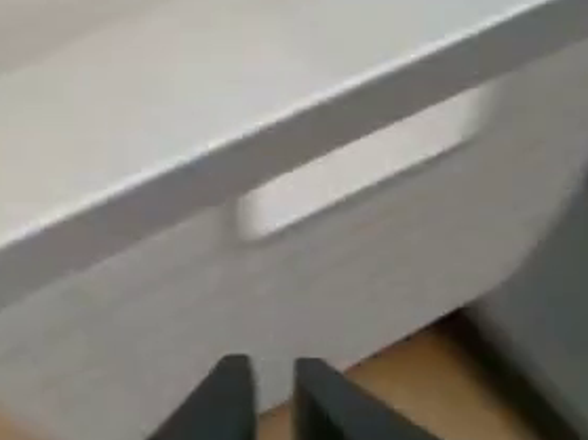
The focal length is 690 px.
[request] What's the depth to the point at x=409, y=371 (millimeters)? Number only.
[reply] 375
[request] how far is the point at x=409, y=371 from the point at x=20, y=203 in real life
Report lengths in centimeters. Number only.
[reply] 24.8
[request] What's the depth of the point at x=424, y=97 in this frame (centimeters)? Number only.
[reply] 19.5
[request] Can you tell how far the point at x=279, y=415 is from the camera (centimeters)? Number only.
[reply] 35.2
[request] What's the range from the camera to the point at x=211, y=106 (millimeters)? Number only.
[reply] 454
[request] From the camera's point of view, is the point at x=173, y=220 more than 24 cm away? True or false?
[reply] false
